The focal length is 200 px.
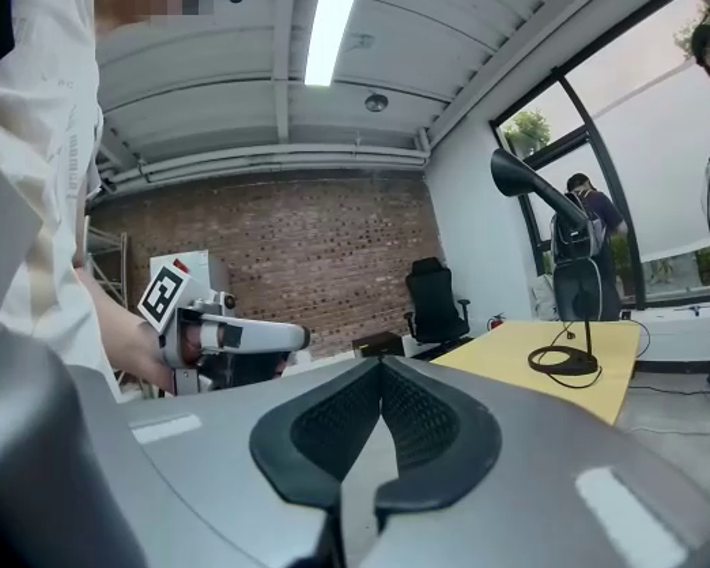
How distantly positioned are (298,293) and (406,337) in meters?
1.335

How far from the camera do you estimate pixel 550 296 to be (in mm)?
1327

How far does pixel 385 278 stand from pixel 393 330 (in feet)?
2.059

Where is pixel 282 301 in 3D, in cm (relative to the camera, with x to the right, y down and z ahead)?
(-76.5, 19.3, 214.4)

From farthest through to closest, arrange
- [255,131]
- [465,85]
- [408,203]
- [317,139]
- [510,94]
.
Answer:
1. [408,203]
2. [317,139]
3. [255,131]
4. [465,85]
5. [510,94]

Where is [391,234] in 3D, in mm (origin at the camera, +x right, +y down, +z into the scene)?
(442, -605, 2455)

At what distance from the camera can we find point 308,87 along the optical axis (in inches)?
55.24

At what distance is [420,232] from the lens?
8.363 feet

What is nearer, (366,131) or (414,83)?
(414,83)

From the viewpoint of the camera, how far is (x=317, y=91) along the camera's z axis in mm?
1469

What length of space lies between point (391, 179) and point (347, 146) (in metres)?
0.811

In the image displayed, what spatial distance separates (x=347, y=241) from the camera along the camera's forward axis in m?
2.327

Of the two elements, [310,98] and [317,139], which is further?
[317,139]

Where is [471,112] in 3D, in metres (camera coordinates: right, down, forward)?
(1.233, -1.859, 1.552)

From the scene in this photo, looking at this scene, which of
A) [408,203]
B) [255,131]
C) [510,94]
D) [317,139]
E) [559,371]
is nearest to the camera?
[559,371]

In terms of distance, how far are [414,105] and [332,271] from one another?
211.6 cm

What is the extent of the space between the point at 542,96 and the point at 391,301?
109.09 inches

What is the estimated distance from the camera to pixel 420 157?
7.261 ft

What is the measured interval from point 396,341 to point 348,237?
4.098 feet

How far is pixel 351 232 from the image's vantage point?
2.344 meters

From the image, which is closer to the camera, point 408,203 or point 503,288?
point 503,288

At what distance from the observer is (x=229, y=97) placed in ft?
4.275

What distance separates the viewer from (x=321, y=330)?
222.5 cm
